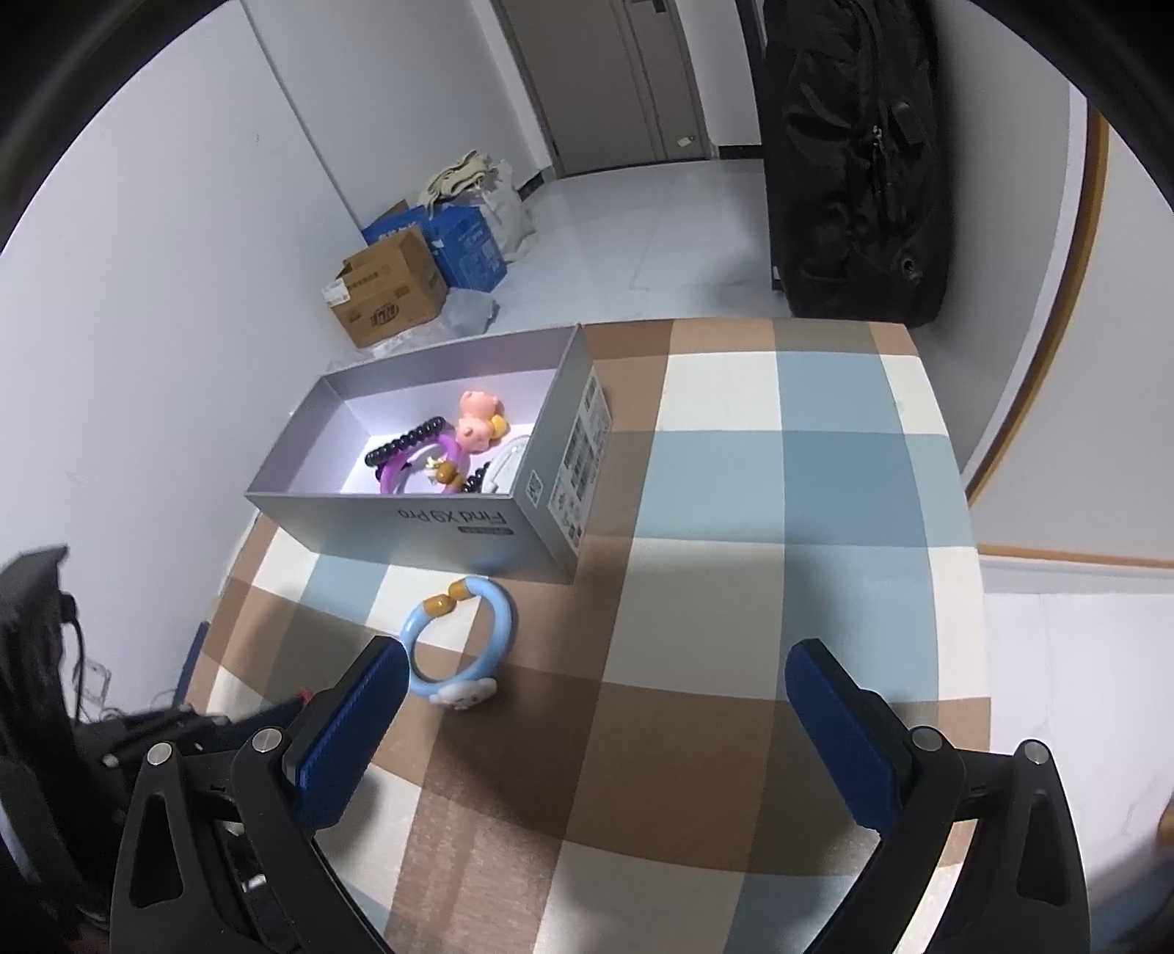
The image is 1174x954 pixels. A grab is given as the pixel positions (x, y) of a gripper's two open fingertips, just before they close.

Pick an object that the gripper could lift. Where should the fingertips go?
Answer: [[346, 582], [412, 487]]

